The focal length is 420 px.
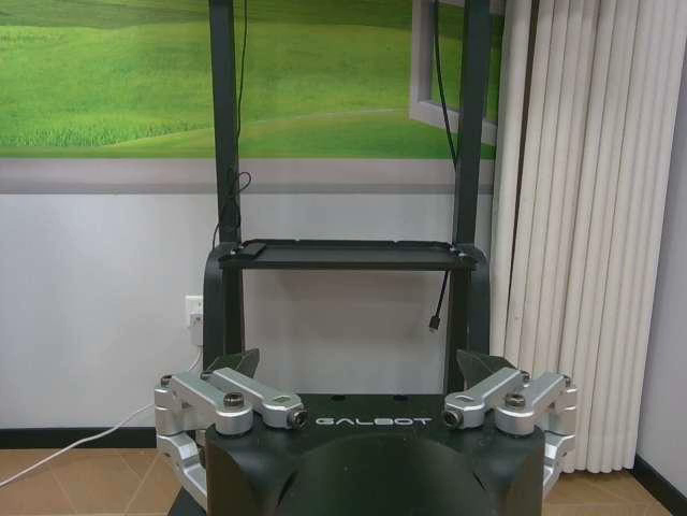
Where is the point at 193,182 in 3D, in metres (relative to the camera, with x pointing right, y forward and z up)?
(-0.349, 1.002, 0.190)

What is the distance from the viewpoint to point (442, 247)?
929mm

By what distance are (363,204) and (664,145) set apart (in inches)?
25.92

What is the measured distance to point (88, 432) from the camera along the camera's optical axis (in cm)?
112.1

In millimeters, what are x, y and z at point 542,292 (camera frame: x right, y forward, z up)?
(455, 936, -70)

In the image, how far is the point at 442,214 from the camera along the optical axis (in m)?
1.040

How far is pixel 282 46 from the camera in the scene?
37.38 inches

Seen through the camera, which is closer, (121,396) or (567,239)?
(567,239)

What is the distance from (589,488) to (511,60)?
1.007m

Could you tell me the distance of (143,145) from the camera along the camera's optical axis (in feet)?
3.220

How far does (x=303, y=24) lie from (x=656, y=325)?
3.514ft

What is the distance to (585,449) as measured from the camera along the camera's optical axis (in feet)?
3.321

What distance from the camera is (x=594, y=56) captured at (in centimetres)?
85.2

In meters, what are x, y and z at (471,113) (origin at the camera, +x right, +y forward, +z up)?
(0.275, 0.870, 0.308)

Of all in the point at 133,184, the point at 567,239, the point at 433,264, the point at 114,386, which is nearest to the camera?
the point at 433,264

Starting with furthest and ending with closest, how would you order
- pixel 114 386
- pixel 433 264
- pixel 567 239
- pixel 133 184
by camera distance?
pixel 114 386 → pixel 133 184 → pixel 567 239 → pixel 433 264

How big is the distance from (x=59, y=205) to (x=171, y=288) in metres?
0.328

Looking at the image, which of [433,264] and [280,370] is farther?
[280,370]

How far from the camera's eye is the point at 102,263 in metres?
1.036

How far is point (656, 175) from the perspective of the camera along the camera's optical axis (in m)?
0.895

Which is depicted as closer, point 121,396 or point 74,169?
point 74,169

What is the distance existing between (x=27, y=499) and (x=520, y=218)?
1277 millimetres

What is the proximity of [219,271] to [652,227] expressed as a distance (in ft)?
3.056
